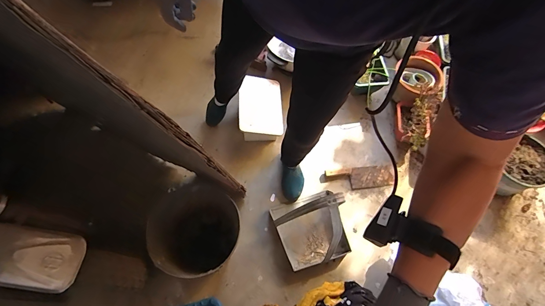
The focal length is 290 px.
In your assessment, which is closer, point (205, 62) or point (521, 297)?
point (521, 297)

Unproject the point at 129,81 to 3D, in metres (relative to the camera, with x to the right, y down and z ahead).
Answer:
(-0.711, -0.356, 1.452)

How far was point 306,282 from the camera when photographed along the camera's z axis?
110.0 cm

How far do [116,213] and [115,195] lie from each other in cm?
7.1

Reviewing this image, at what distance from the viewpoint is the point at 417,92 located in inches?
52.16

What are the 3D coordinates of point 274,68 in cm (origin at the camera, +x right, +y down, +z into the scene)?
(0.8, -44.1, 152.8)

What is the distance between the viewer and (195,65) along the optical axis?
5.089 ft

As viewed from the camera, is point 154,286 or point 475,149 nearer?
point 475,149

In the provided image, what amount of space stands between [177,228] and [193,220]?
66 mm

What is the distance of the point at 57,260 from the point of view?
2.182 feet

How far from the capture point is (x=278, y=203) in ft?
4.040

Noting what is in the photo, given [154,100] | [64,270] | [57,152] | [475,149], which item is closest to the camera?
[475,149]

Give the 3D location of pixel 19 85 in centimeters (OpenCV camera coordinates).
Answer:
(-99.8, -26.7, 115.1)

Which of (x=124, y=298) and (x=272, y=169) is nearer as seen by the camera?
(x=124, y=298)

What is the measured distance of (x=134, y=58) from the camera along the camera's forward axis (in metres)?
1.536

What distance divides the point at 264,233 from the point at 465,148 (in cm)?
92.6

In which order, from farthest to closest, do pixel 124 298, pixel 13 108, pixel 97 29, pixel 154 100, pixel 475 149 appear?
pixel 97 29 → pixel 154 100 → pixel 13 108 → pixel 124 298 → pixel 475 149

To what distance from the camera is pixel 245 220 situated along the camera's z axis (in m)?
1.197

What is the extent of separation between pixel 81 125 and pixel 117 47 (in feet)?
1.604

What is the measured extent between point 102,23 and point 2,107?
34.54 inches

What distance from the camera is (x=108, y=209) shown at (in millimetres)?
1126

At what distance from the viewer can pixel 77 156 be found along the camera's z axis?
4.299 ft

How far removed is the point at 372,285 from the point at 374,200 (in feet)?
1.140
